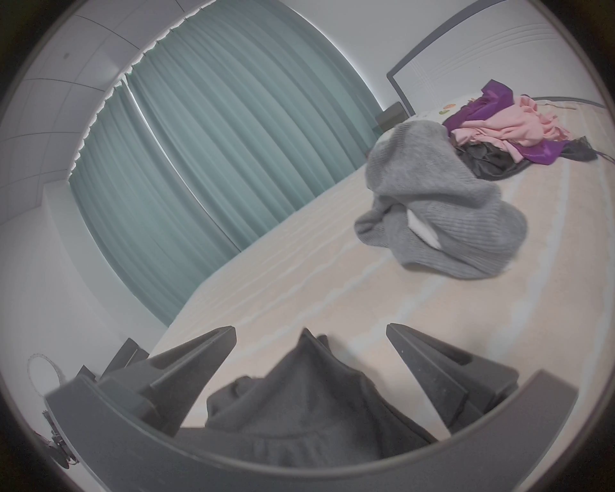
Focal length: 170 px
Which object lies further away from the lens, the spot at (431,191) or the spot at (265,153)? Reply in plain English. The more distant is the spot at (265,153).
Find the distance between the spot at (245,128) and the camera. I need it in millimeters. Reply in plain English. Around 1062 mm.
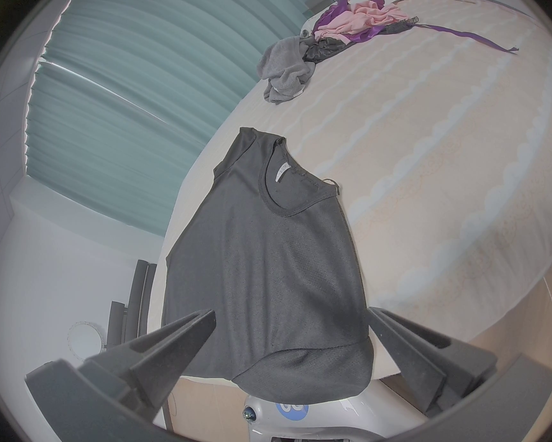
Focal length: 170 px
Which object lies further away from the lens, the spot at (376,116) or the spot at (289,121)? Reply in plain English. The more distant is the spot at (289,121).
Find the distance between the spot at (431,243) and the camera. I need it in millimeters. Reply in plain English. Around 86 mm.
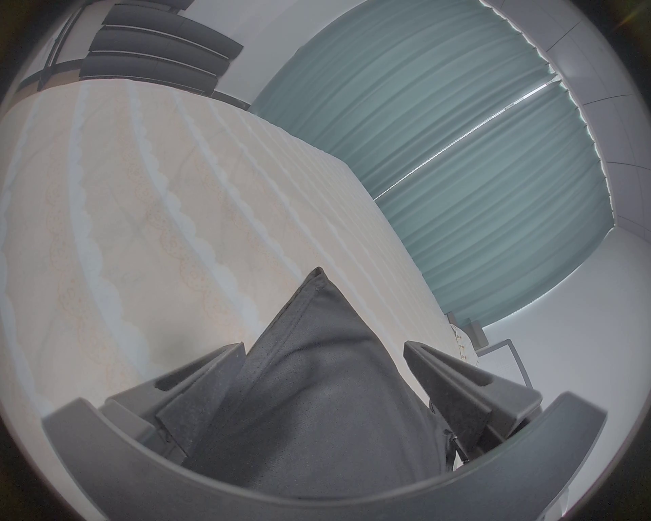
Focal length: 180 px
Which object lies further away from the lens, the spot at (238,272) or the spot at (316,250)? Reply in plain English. The more distant is the spot at (316,250).
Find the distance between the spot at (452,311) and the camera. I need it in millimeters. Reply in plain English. Around 1505 mm.
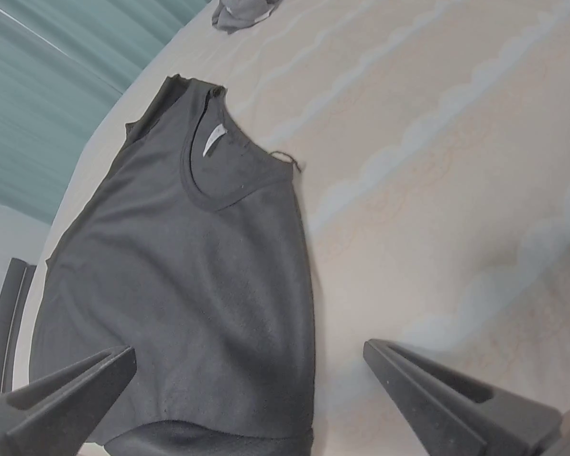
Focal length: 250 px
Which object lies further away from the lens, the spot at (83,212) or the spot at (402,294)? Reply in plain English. The more distant is the spot at (83,212).
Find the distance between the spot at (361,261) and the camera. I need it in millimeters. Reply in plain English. Around 110 mm.
